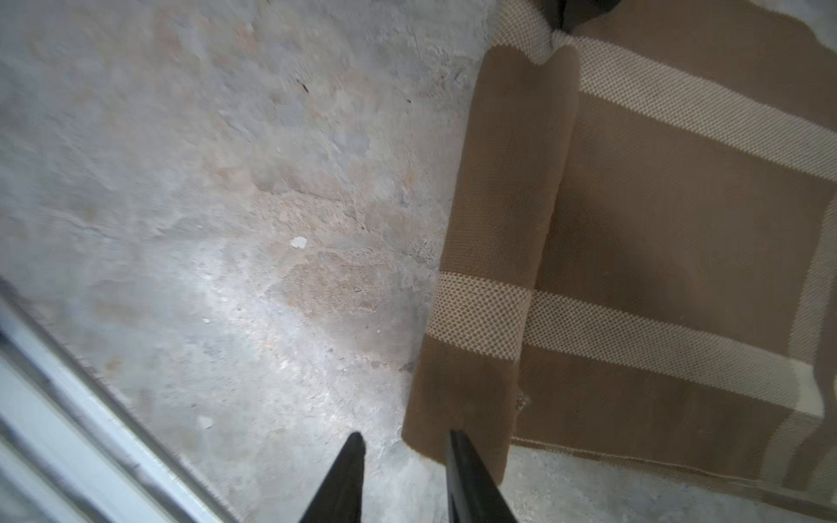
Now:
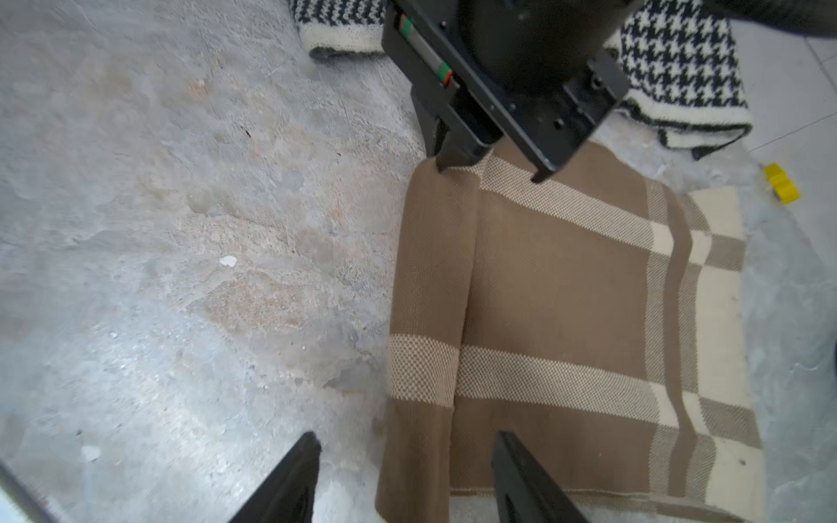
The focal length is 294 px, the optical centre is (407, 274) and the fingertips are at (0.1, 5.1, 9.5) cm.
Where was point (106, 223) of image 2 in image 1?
[182, 209]
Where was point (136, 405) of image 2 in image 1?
[234, 384]
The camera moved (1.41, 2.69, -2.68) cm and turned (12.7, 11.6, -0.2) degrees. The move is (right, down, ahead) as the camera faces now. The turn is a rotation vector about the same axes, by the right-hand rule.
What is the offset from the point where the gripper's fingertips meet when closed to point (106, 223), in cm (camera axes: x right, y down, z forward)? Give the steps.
In image 1: (182, 209)
Lens distortion: small
With the camera's turn undone = (182, 209) rotated by (-12.7, -11.6, 0.2) degrees = (78, 268)
Shift in y = 268 − 223 = 45 px
Pixels from centre = 268 − 274 = -6 px
Depth = (focal length × move down − pixels from centre × move ahead) ÷ shift = (294 × 2.69 − (-6) × (-2.68)) ÷ 45 = (790.86 − 16.08) ÷ 45 = 774.78 ÷ 45 = 17.2 cm
Right of the camera ≈ -17.7 cm
Down from the camera ≈ -2.8 cm
From the fingertips = (right, down, depth) − fingertips = (-17.7, -2.8, 17.2) − (0.1, 5.1, 9.5) = (-17.8, -7.9, 7.7) cm
Would the fingertips close on that exact spot? no
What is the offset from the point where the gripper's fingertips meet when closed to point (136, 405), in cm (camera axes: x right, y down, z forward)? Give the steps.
In image 1: (234, 384)
Lens distortion: small
With the camera's turn undone = (234, 384) rotated by (-12.7, -11.6, 0.2) degrees = (108, 495)
Shift in y = 495 − 405 = 90 px
Pixels from centre = 495 − 274 = 221 px
Depth = (focal length × move down − pixels from centre × move ahead) ÷ shift = (294 × 2.69 − 221 × (-2.68)) ÷ 90 = (790.86 − (-592.28)) ÷ 90 = 1383.14 ÷ 90 = 15.4 cm
Right of the camera ≈ -14.3 cm
Down from the camera ≈ 6.4 cm
From the fingertips = (right, down, depth) − fingertips = (-14.3, 6.4, 15.4) − (0.1, 5.1, 9.5) = (-14.4, 1.3, 5.9) cm
Would the fingertips close on that exact spot? no
